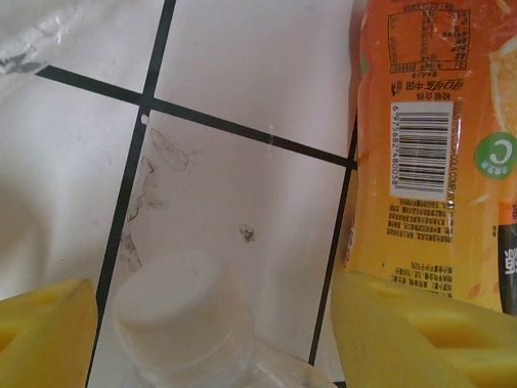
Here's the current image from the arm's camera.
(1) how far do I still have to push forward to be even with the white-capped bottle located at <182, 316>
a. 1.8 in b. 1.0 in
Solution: b.
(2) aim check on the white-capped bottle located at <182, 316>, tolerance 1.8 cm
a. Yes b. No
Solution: b.
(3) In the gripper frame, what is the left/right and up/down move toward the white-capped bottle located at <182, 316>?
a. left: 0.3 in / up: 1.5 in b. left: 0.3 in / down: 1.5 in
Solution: b.
